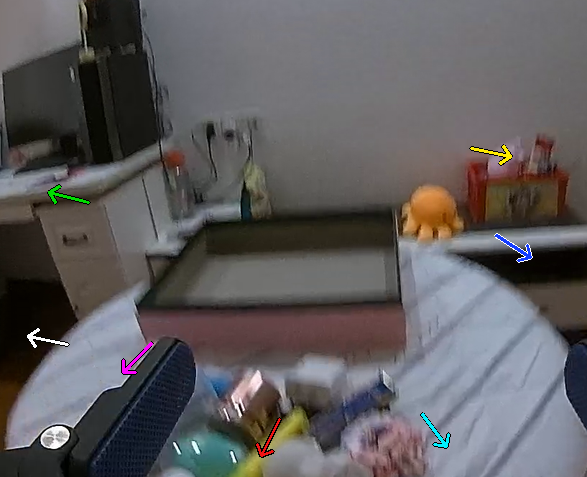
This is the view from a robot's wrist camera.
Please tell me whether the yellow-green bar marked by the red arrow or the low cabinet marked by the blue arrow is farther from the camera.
The low cabinet lies farther out.
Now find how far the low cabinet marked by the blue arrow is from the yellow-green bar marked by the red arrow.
Straight line: 1.18 metres.
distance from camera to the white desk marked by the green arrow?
Approximately 1.24 metres.
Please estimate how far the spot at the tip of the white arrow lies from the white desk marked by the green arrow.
Straight line: 0.99 metres.
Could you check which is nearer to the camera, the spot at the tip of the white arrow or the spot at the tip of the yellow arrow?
the spot at the tip of the yellow arrow
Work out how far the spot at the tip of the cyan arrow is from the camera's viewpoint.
0.28 metres from the camera.
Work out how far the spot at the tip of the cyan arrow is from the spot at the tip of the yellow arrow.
Close to 1.23 metres.
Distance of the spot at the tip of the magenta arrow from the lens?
Its depth is about 0.43 metres.
